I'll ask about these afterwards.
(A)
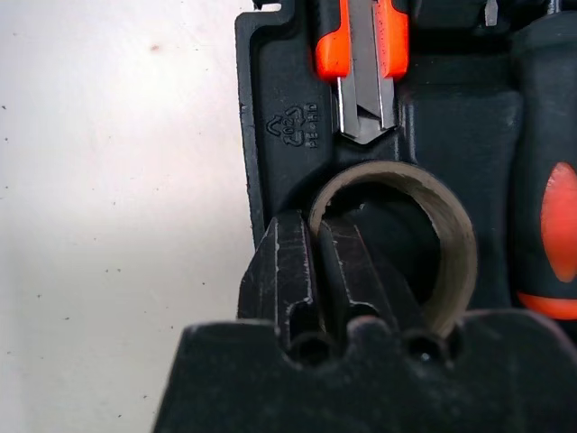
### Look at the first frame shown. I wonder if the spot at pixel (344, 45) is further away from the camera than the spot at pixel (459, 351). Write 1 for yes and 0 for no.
1

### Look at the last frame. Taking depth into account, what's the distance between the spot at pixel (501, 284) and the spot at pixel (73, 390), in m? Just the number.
0.149

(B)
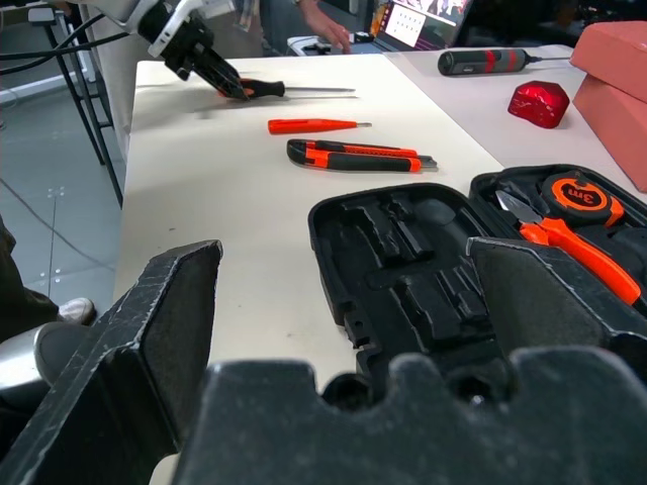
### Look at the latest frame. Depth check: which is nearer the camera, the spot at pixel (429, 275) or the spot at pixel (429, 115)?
spot at pixel (429, 275)

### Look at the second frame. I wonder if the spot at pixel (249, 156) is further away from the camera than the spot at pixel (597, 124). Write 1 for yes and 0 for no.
0

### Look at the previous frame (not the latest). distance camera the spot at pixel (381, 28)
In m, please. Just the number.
0.111

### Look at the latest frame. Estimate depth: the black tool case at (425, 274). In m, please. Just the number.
0.278

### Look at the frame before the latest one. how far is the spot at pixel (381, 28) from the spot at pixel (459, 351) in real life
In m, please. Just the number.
0.096

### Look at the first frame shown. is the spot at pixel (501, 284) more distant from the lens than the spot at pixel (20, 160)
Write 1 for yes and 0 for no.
0

